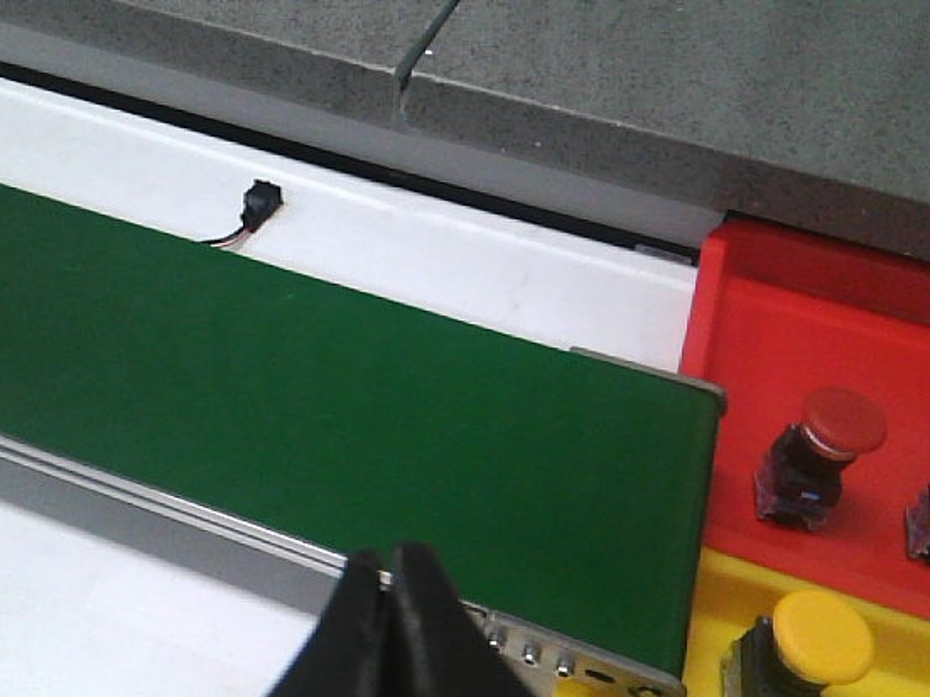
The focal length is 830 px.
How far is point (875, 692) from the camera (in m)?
0.384
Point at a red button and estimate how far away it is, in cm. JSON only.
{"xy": [841, 417], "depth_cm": 39.0}
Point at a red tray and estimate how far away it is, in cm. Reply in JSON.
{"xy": [797, 313], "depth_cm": 54.0}
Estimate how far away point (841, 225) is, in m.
0.500
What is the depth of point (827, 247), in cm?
52.0
